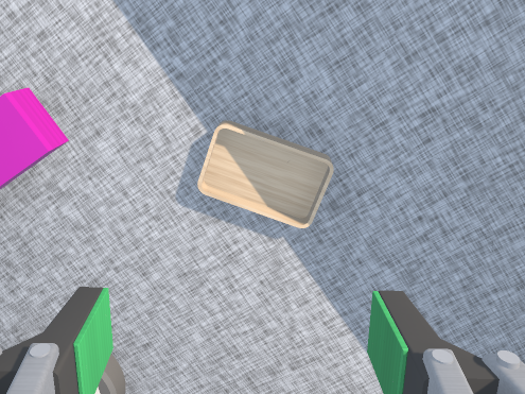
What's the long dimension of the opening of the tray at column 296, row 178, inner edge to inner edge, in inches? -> Roughly 2.9 inches
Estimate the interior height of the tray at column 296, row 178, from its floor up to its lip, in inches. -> Roughly 0.4 inches
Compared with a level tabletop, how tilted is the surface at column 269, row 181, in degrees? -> Roughly 0 deg
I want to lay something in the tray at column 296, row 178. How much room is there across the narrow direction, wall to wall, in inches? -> Roughly 1.7 inches
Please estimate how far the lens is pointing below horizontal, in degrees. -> Roughly 68 deg
